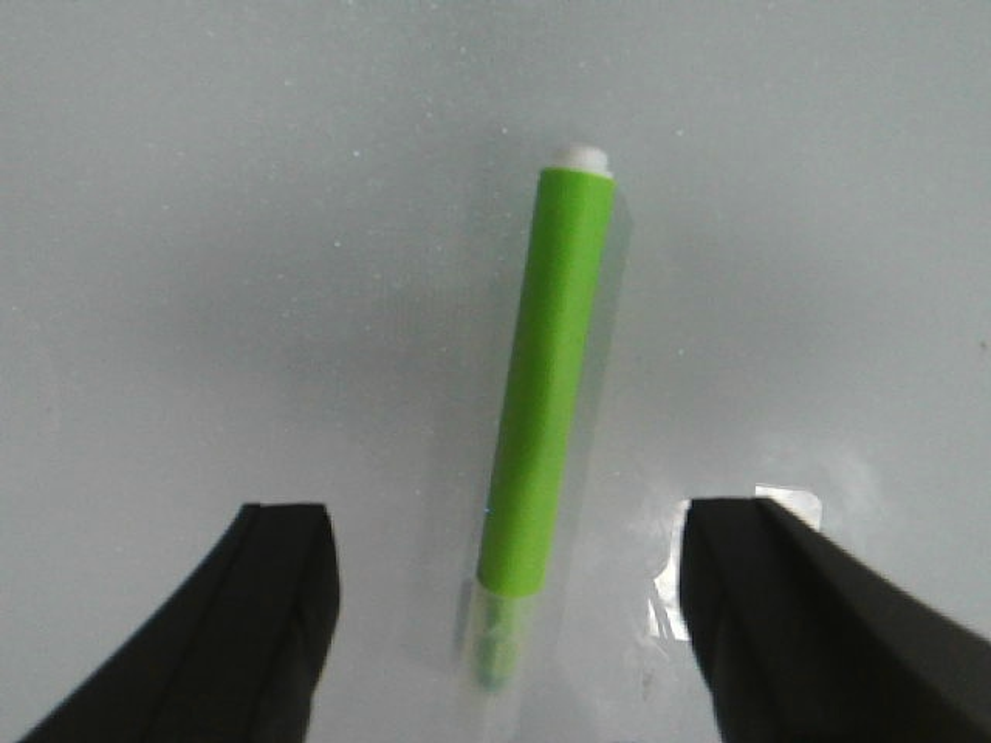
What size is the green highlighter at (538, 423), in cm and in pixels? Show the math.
Real size ~ 12.9 cm
Opposite edges: (495, 690), (583, 146)
Apparent size = sqrt((583 - 495)**2 + (690 - 146)**2) = 551 px
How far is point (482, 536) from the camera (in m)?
0.174
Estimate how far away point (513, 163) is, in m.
0.171
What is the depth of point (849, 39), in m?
0.159
